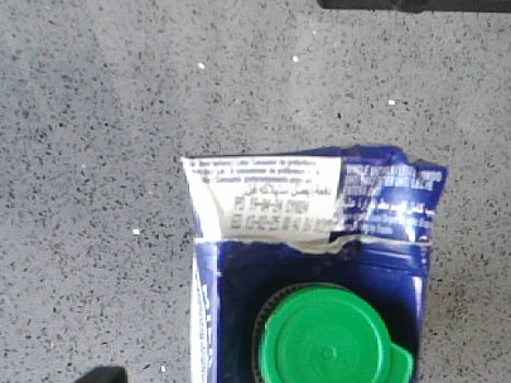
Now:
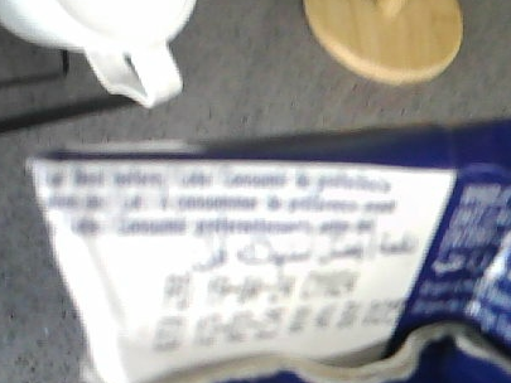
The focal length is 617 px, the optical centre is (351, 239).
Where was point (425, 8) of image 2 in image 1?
out of view
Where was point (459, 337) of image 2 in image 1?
moved
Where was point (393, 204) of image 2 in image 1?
moved
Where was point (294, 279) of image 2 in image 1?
moved
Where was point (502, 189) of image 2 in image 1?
moved
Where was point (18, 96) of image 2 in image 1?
out of view
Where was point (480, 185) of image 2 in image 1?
moved
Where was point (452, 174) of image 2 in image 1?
moved
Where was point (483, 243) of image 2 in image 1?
moved
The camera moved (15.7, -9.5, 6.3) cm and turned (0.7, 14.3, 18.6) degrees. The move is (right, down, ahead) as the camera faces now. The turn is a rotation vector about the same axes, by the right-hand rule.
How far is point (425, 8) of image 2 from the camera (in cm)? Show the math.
In image 1: out of view, so can't triangulate
Depth ≈ 49.7 cm
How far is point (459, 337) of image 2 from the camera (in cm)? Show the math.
In image 1: it moved, so can't triangulate
Depth ≈ 7.7 cm
